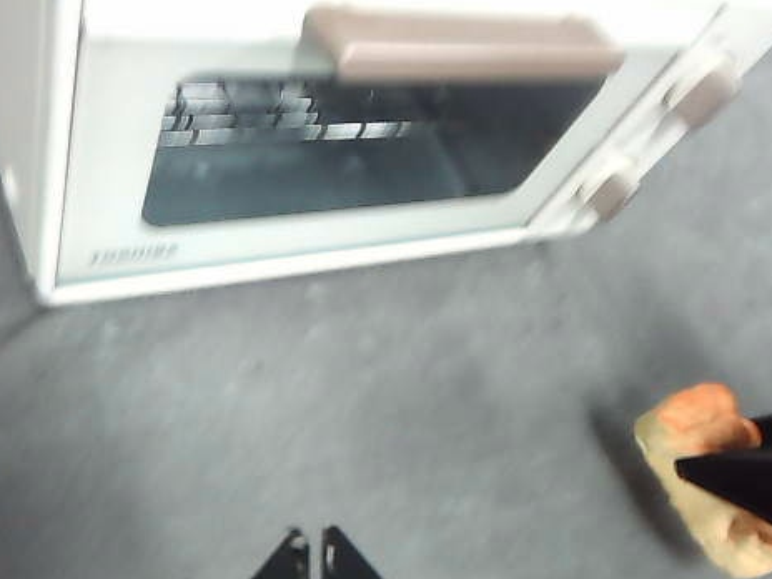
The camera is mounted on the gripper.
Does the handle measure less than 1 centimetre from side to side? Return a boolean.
false
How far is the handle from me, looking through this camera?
roughly 24.6 centimetres
